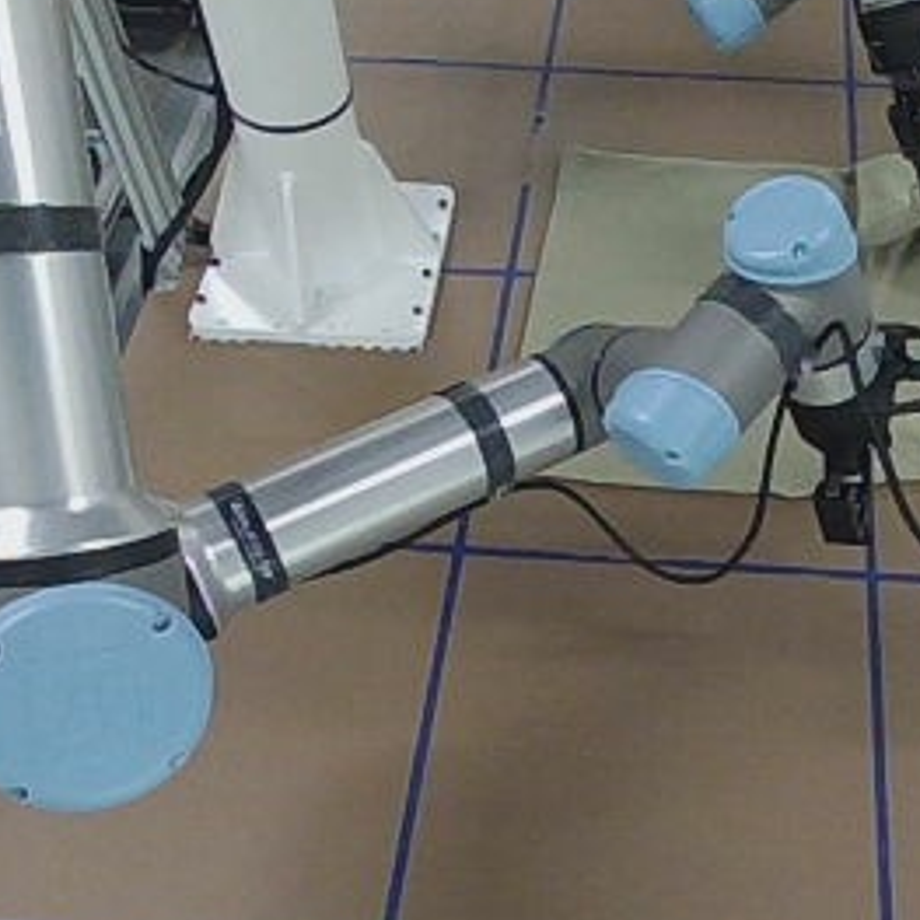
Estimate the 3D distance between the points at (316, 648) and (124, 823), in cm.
22.2
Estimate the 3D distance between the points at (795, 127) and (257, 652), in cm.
96.3
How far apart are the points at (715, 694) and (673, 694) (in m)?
0.038
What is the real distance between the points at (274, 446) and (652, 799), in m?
0.557
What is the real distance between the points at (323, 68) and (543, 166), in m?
0.404
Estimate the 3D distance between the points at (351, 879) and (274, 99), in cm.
73.7
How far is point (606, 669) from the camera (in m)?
1.176
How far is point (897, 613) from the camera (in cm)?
121.8
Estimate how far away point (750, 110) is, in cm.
166.2
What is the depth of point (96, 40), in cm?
124.1
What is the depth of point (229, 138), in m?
1.328
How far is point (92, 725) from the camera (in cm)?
60.9
